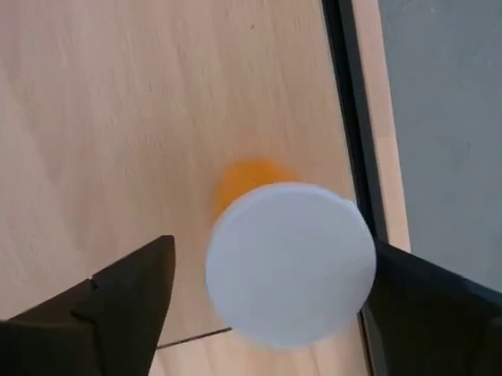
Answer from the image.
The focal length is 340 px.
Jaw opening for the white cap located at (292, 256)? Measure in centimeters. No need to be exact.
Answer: 4 centimeters.
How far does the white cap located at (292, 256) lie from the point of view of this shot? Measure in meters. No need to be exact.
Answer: 0.08 meters.
